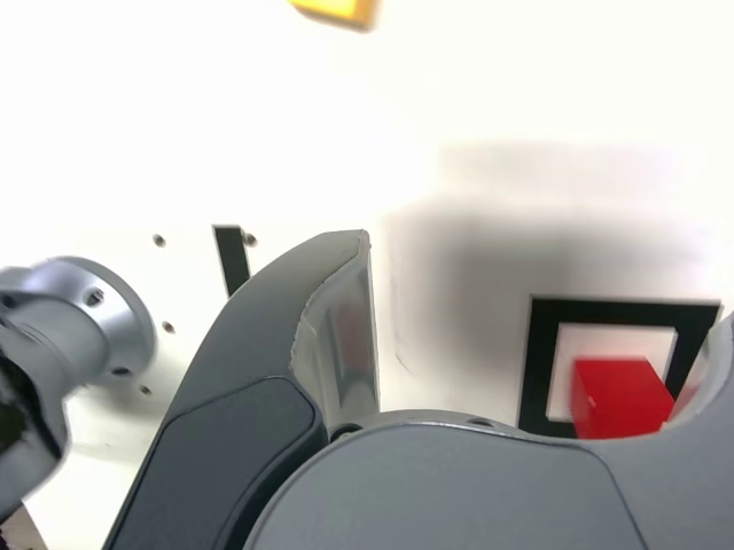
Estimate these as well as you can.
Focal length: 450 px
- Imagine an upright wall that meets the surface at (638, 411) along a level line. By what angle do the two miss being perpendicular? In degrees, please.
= 73
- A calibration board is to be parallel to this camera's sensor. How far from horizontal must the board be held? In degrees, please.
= 27
